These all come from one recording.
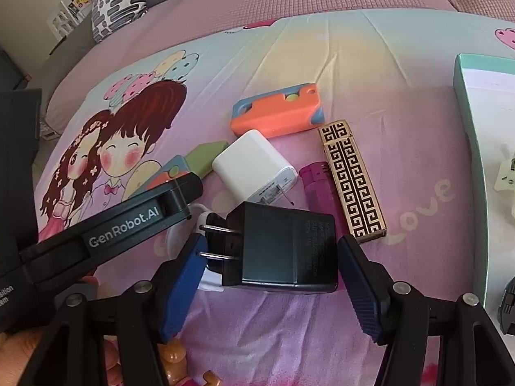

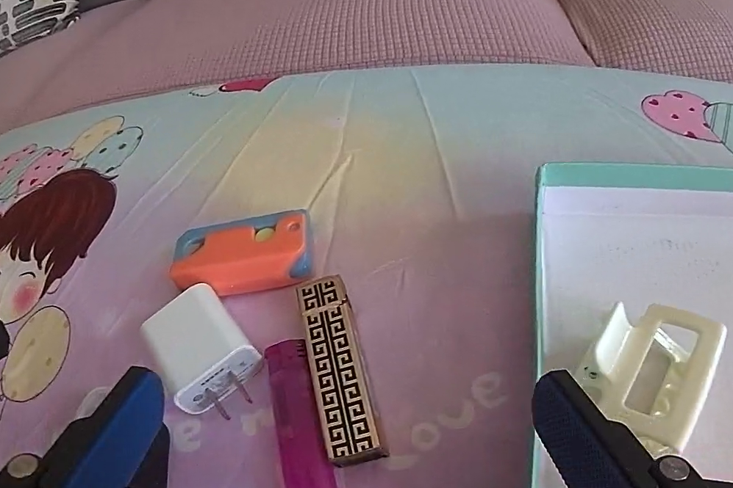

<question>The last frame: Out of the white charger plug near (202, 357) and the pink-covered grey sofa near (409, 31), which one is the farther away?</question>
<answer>the pink-covered grey sofa</answer>
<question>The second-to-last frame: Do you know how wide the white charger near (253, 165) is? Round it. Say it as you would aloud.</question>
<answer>four centimetres</answer>
